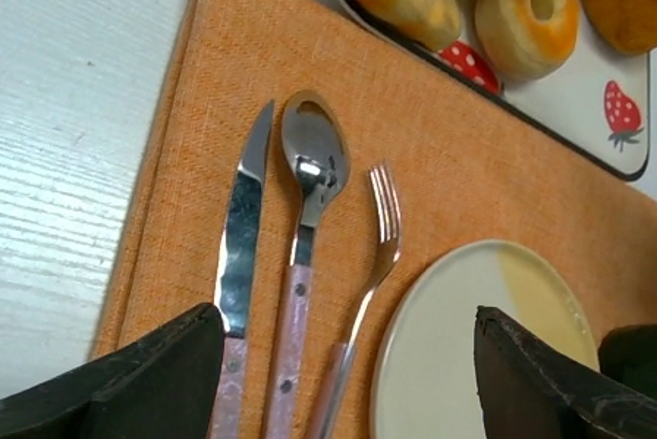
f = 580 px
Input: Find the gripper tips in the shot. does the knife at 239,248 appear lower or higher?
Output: The knife at 239,248 is higher in the shot.
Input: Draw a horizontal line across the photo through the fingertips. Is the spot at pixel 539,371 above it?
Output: No.
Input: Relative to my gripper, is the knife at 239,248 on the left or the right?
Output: Going by the photo, left.
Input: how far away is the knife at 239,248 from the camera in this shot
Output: Approximately 10.5in.
